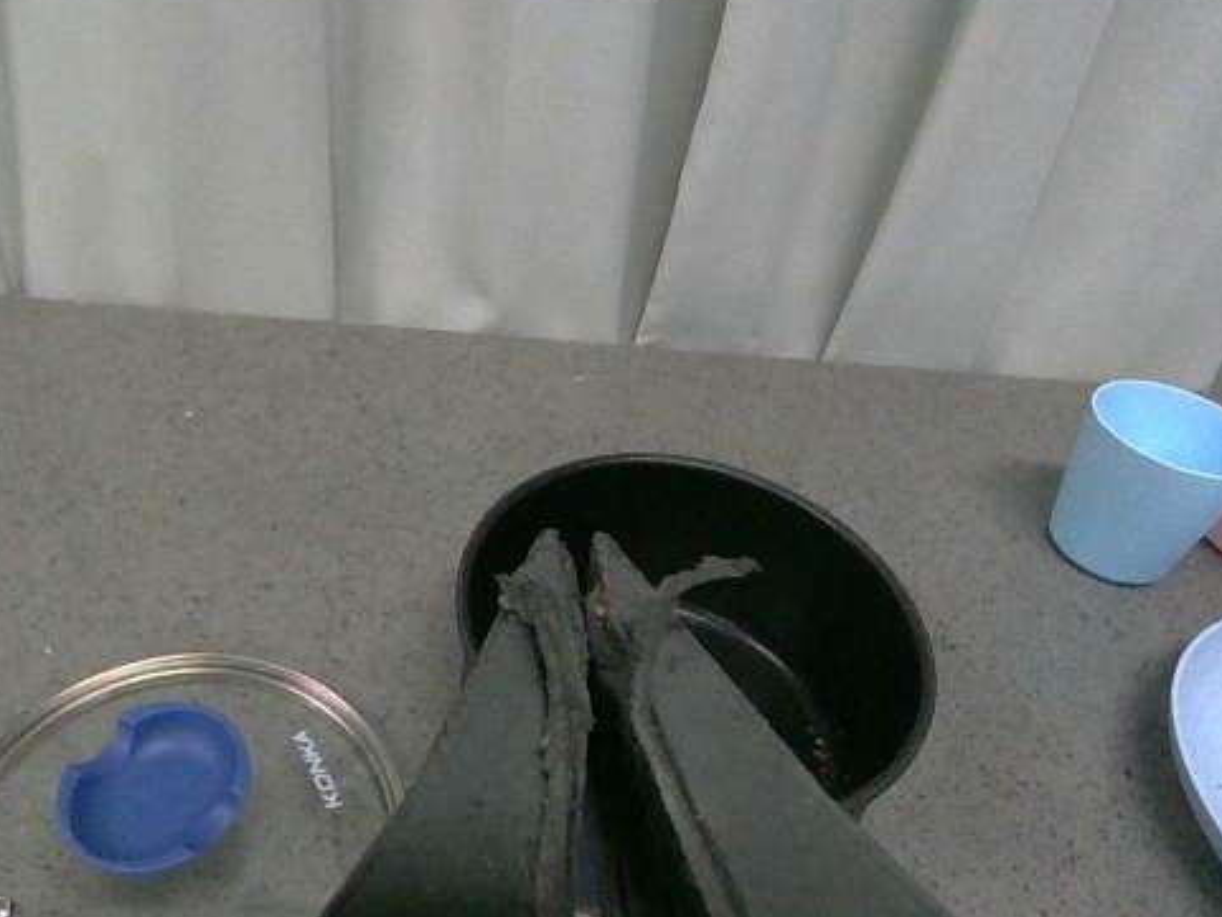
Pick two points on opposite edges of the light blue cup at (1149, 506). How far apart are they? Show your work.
Physical size ≈ 10.3 cm
Endpoints: (1122, 582), (1192, 394)
Size in the image = sqrt((1192 - 1122)^2 + (582 - 394)^2) = 201 px
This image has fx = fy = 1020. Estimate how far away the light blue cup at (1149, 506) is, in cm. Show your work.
Distance = focal length * physical size / size in the image = 1020 * 10.3 / 201 = 52.3 cm
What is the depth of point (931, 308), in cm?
64.6
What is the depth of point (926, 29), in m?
0.56
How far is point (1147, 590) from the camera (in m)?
0.52
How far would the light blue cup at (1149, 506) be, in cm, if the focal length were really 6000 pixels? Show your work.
Distance = focal length * physical size / size in the image = 6000 * 10.3 / 201 = 307.5 cm
